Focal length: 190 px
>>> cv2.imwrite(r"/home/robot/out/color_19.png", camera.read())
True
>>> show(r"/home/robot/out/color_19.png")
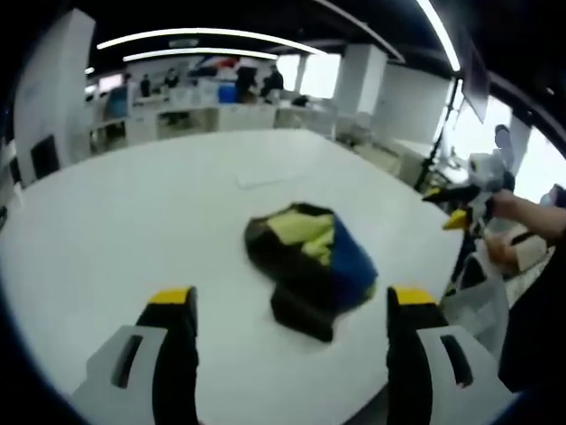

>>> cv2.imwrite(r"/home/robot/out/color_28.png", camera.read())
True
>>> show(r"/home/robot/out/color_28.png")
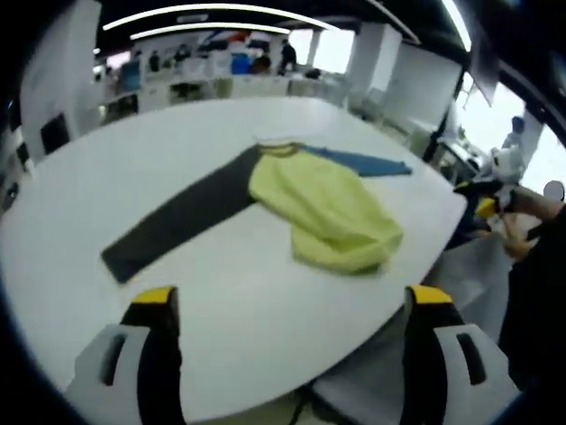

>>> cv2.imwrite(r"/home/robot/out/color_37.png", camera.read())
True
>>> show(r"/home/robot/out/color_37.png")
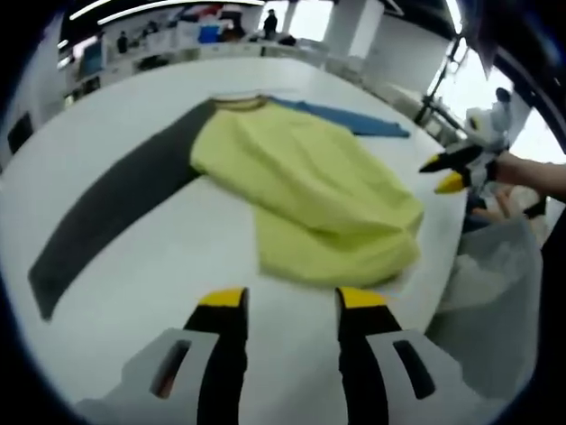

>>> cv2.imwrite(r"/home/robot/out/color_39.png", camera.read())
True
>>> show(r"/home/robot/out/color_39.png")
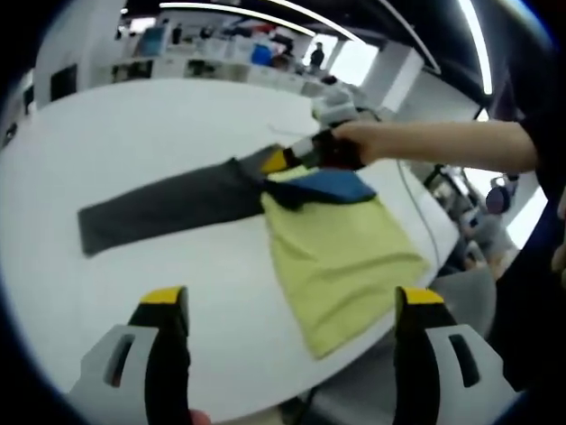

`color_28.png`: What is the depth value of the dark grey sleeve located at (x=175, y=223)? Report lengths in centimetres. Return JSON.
{"answer_cm": 30.3}

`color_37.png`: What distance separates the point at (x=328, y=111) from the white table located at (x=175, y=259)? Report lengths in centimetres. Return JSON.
{"answer_cm": 43.9}

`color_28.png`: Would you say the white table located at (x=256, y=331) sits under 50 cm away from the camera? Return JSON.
{"answer": true}

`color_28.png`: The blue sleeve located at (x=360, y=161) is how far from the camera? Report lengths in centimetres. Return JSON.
{"answer_cm": 56.7}

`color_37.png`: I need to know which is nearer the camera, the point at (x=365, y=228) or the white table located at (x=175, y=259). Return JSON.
{"answer": "white table located at (x=175, y=259)"}

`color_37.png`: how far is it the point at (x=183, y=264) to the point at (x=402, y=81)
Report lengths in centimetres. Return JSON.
{"answer_cm": 510.8}

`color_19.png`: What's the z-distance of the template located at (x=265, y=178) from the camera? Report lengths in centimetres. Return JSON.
{"answer_cm": 61.1}

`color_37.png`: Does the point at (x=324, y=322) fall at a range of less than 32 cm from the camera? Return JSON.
{"answer": true}

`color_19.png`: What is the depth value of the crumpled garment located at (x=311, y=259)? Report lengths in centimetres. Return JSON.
{"answer_cm": 31.7}

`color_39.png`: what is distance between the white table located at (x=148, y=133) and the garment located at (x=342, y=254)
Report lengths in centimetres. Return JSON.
{"answer_cm": 50.1}

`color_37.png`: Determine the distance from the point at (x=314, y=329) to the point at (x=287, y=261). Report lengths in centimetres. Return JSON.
{"answer_cm": 6.6}

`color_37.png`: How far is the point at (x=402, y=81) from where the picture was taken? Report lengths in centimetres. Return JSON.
{"answer_cm": 304.2}

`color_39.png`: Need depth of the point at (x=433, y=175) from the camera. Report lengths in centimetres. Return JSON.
{"answer_cm": 88.6}

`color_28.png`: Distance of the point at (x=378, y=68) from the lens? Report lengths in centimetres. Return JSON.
{"answer_cm": 288.6}

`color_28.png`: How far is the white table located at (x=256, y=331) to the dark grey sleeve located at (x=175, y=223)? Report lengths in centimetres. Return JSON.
{"answer_cm": 22.5}

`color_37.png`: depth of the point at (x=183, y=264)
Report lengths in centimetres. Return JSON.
{"answer_cm": 14.9}

